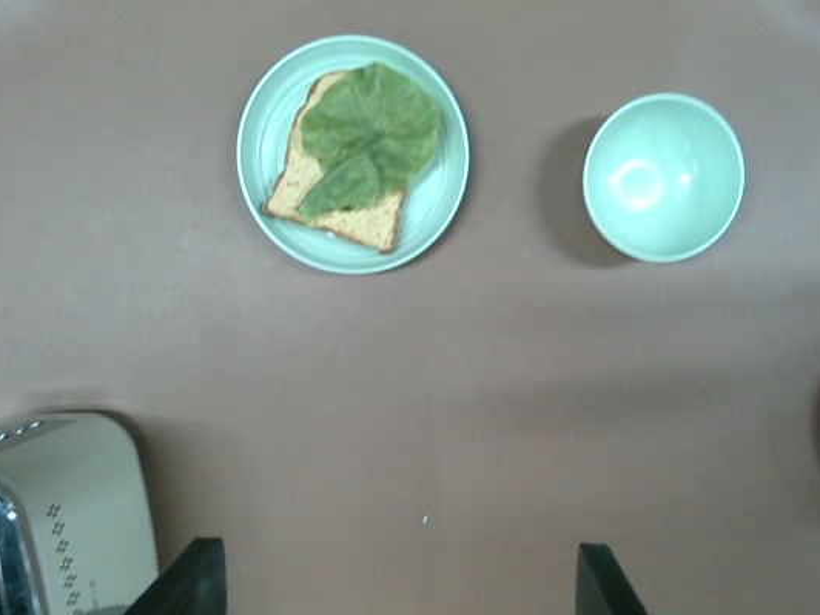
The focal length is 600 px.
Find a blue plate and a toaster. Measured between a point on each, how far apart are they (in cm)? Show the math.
Blue plate: at (436, 190), depth ≈ 52.8 cm
Toaster: at (50, 547), depth ≈ 40.4 cm
Difference across the image ≈ 38.2 cm
Depth difference = 52.8 - 40.4 = 12.4 cm
Total distance = √(difference across the image² + depth difference²) = √(38.2² + 12.4²) = 40.2 cm
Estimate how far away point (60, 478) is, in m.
0.430
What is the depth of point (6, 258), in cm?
53.3
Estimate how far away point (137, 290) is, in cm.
53.9
